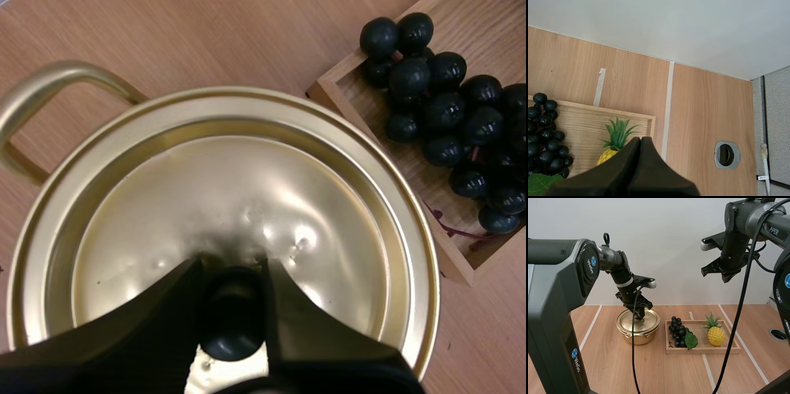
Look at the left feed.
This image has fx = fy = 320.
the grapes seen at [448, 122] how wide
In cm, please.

~1.9 centimetres

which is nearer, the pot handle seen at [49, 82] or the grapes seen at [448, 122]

The pot handle

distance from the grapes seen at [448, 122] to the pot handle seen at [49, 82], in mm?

~179 millimetres

